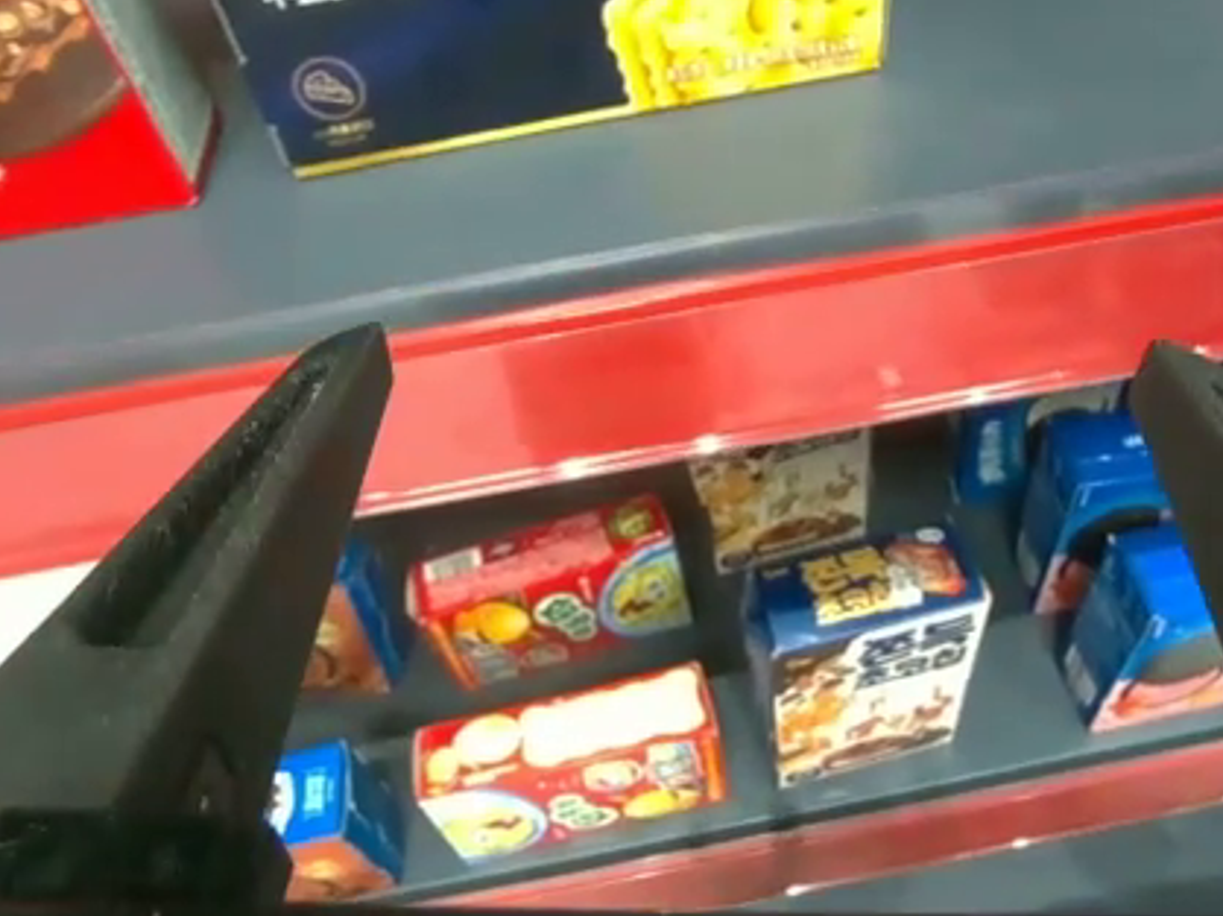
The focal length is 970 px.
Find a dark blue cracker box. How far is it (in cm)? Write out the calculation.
Pixel: (539, 1)
Edges: (226, 30), (885, 30)
Size in pixels = 885 − 226 = 659 px
Physical size ≈ 16.3 cm
Depth = focal length × physical size / size in pixels = 970 × 16.3 / 659 = 24.0 cm
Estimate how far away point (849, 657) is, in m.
0.434
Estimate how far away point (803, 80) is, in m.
0.260
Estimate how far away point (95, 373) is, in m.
0.220
